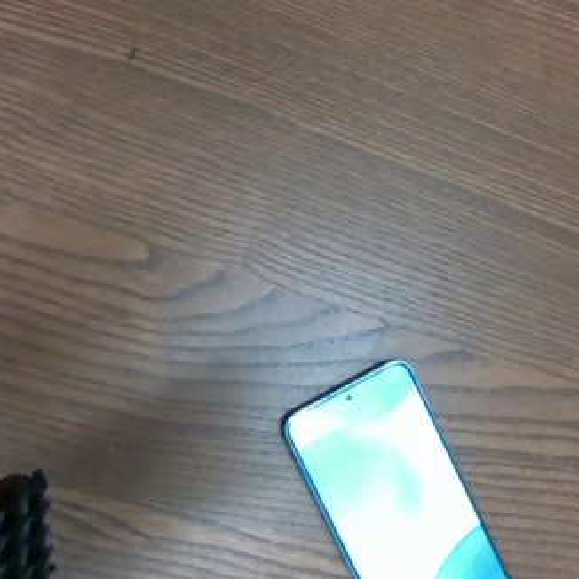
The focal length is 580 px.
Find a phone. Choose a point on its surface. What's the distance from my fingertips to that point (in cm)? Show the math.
Where the fingertips would meet: pixel (315, 510), depth ~ 9.5 cm
Phone: pixel (364, 439), depth ~ 29.8 cm
Ahead = object depth - fingertip depth = 29.8 - 9.5 = 20.3 cm
Right of the fingertips ~ 2.3 cm
Down from the fingertips ~ 3.5 cm
Distance = sqrt(ahead**2 + right**2 + down**2) = sqrt(20.3**2 + 2.3**2 + 3.5**2) = 20.7 cm
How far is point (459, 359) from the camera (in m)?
0.325
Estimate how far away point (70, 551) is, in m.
0.267
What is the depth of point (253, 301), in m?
0.299
